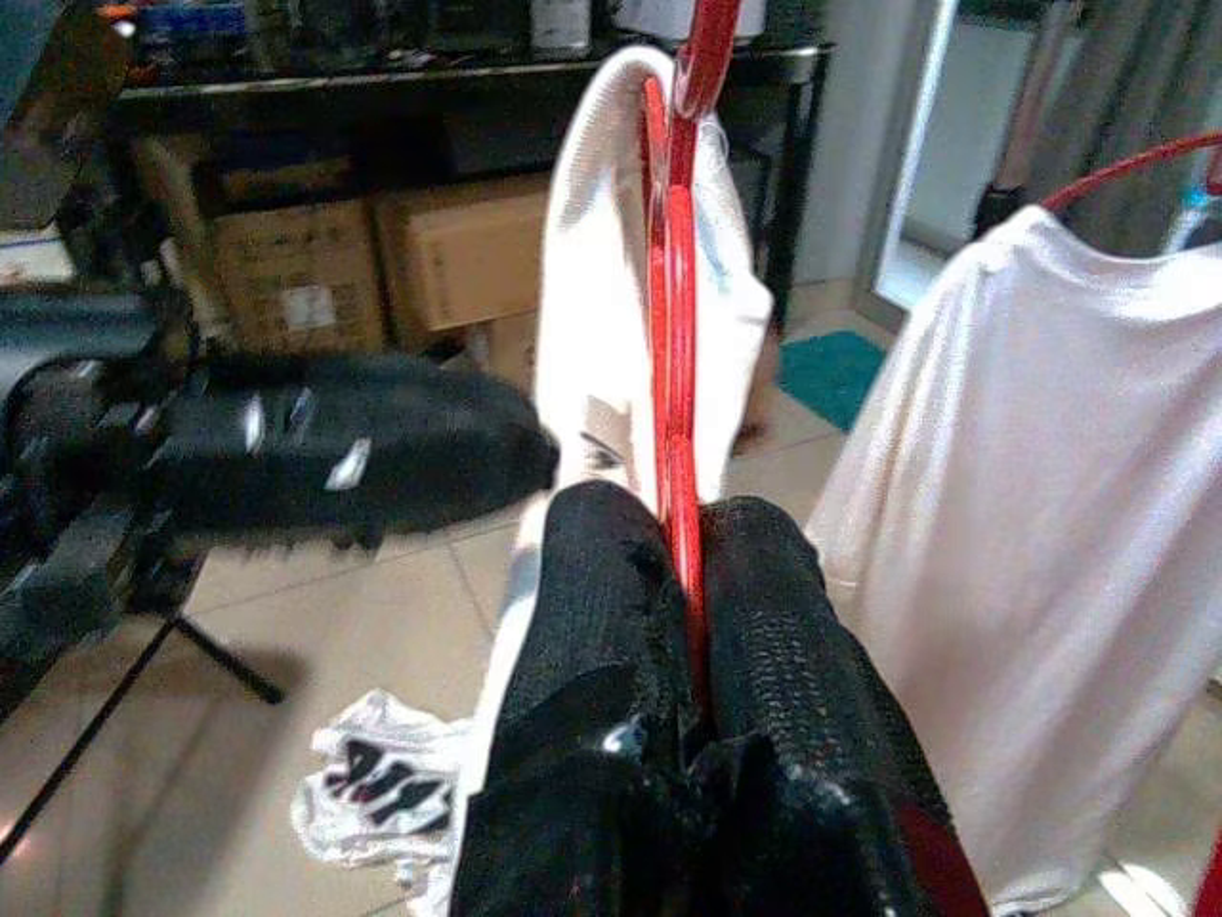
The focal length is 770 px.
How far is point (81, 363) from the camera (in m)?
0.124
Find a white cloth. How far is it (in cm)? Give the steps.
Position in the image: (388, 749)
Opposite edges: (365, 864), (416, 710)
Size in pixels = sqrt((416 - 365)^2 + (864 - 710)^2) = 162 px
Physical size: about 19.0 cm
Depth = focal length * physical size / size in pixels = 770 * 19.0 / 162 = 90.3 cm
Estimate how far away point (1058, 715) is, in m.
0.623
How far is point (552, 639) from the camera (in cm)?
6.6
